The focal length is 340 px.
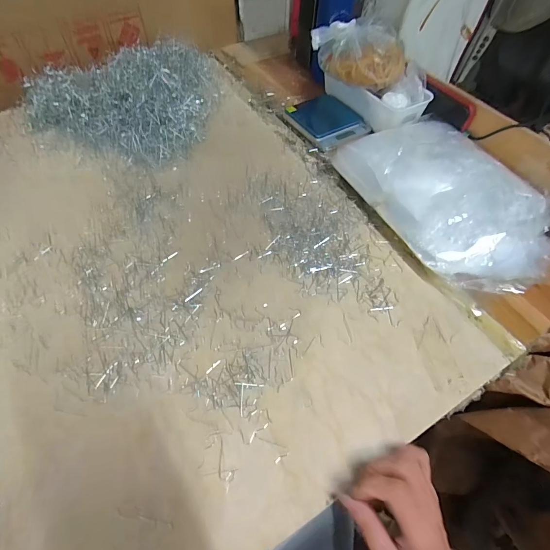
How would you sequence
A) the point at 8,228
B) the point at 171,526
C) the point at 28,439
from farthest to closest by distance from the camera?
the point at 8,228 → the point at 28,439 → the point at 171,526

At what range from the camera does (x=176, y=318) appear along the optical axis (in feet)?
1.271

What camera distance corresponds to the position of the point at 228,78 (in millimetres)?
678

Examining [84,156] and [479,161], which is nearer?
[479,161]

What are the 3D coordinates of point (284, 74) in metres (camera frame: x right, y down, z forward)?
(0.019, -0.409, 0.693)

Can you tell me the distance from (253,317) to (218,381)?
3.19 inches

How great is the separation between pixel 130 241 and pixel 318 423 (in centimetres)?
32.1

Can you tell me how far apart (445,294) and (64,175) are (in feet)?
1.866

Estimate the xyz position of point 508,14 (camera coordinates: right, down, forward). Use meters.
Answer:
(0.534, -0.595, 0.777)

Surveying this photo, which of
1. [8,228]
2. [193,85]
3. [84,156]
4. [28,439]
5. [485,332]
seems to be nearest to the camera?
[28,439]

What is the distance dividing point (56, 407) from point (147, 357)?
0.093 meters

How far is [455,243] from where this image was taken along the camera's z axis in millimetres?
410

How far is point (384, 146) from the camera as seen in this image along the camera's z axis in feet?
1.618

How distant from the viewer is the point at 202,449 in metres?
0.314

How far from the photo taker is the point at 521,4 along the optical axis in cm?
76.0

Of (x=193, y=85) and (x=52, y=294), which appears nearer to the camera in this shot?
(x=52, y=294)

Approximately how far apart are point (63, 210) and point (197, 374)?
0.317 metres

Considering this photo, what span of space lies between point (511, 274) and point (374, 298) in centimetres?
17.7

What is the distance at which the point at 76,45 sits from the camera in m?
0.602

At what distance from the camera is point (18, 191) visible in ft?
1.644

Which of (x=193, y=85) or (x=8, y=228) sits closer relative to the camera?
(x=8, y=228)

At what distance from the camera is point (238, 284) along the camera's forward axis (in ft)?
1.369

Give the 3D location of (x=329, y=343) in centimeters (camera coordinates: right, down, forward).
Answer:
(6.0, 7.6, 37.7)
